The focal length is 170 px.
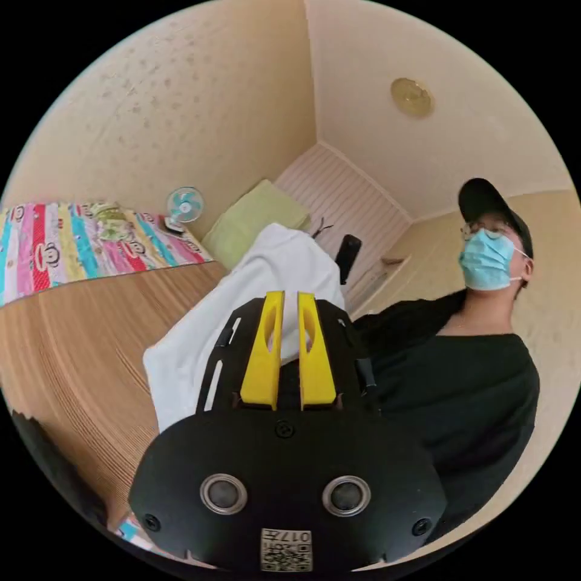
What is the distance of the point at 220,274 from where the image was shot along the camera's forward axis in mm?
1093

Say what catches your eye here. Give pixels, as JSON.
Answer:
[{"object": "white long sleeve", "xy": [267, 278]}]
